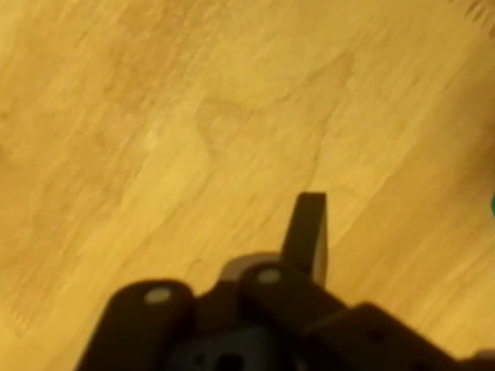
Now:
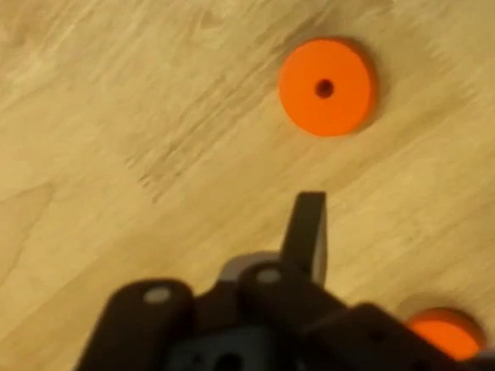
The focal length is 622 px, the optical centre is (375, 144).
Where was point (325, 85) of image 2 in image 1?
out of view
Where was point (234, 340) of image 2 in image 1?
on the gripper
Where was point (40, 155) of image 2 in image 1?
[326, 20]
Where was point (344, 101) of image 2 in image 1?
out of view
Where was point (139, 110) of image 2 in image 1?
out of view
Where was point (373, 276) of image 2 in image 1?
out of view
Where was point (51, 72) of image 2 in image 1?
out of view
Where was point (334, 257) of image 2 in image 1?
out of view
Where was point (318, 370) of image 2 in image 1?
on the gripper
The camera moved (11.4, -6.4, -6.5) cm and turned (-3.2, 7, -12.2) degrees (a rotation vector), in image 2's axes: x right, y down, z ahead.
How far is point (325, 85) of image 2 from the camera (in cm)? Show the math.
Same point in image 1: out of view, so can't triangulate
Estimated depth ≈ 23.3 cm
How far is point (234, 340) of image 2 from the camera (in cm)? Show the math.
Same point in image 1: it moves with the camera, so can't triangulate
Estimated depth ≈ 11.2 cm
